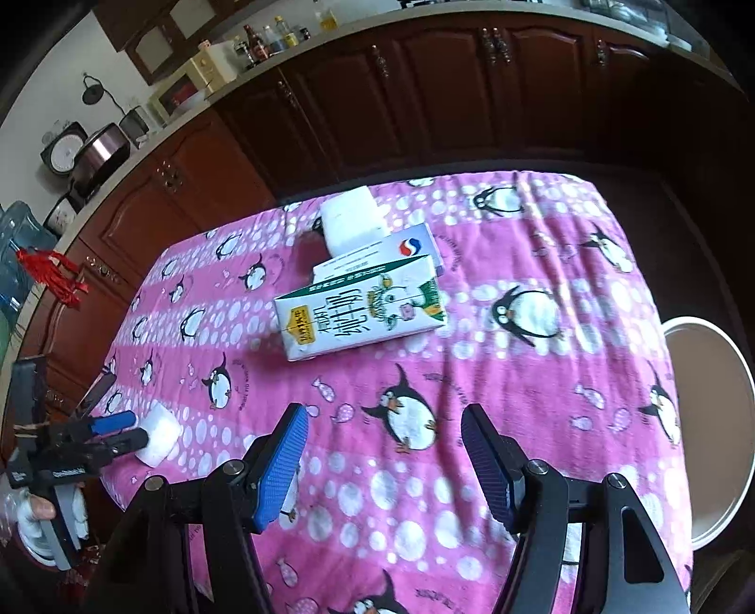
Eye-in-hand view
The width across the small box located at column 391, row 299 works out to 5 centimeters.
Of the pink cloth and the white foam block located at column 161, row 425, the one farther from the camera is the white foam block.
